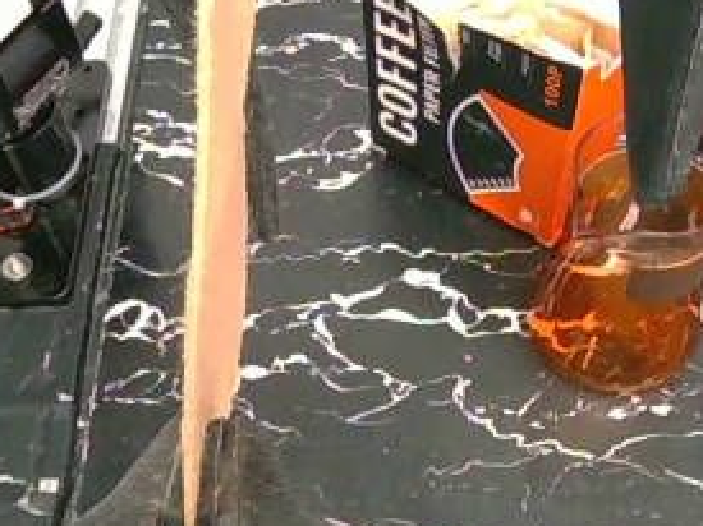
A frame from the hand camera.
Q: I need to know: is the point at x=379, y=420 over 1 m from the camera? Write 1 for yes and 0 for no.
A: 0
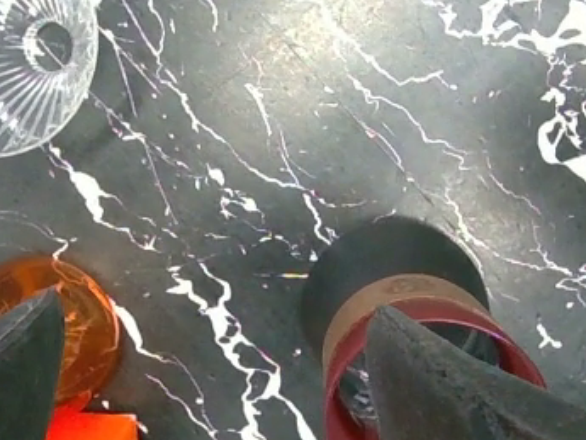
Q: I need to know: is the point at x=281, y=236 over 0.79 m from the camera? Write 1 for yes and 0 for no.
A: 0
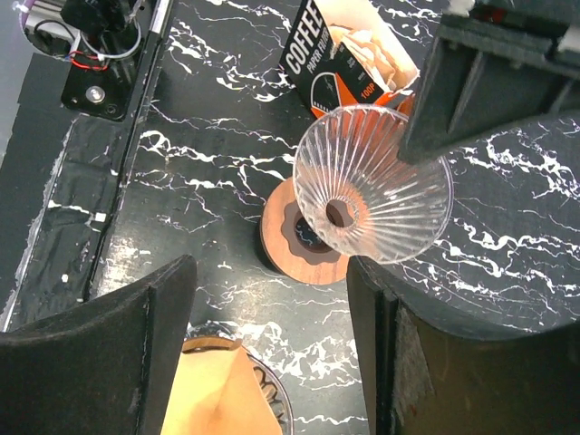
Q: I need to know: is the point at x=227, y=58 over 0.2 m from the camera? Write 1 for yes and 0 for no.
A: 1
